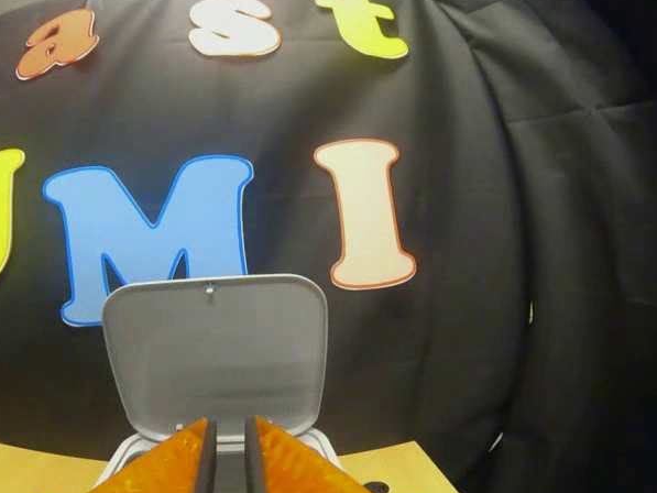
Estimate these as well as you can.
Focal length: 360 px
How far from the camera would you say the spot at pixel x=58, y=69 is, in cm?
The camera is 48cm from the spot at pixel x=58, y=69.
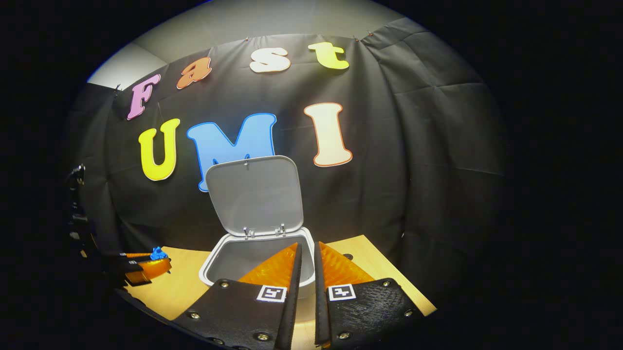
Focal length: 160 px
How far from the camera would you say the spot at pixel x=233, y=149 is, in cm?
The camera is 53cm from the spot at pixel x=233, y=149.
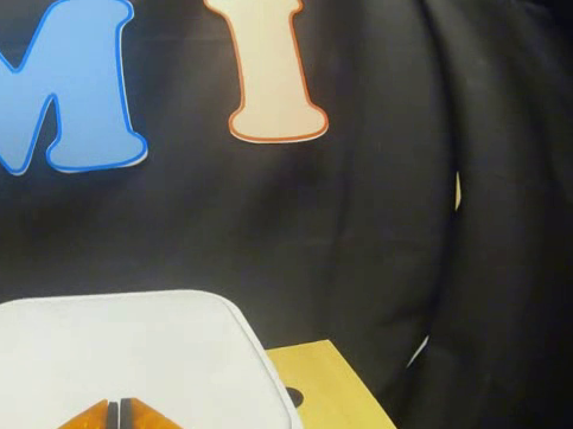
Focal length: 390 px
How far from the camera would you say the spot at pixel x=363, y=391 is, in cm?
The camera is 58cm from the spot at pixel x=363, y=391.
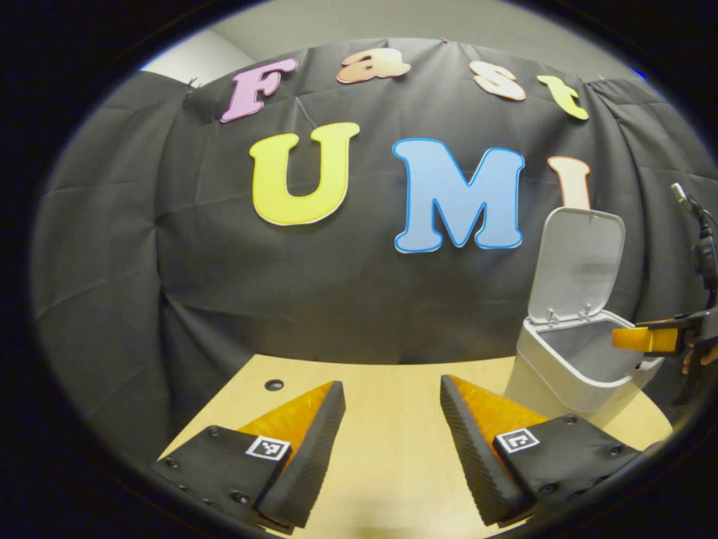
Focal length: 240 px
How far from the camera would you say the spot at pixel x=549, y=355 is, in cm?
The camera is 22cm from the spot at pixel x=549, y=355.
